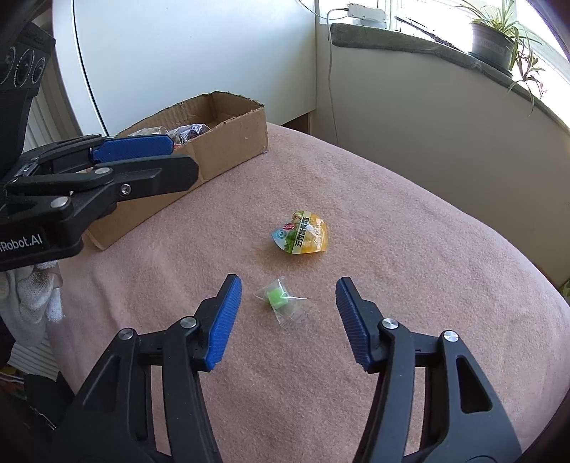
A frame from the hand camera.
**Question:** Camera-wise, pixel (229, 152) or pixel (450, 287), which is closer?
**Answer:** Pixel (450, 287) is the nearer one.

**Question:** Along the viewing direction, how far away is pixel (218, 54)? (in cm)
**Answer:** Looks like 34.0 cm.

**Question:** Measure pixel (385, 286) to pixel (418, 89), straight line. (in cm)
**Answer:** Close to 53.8 cm.

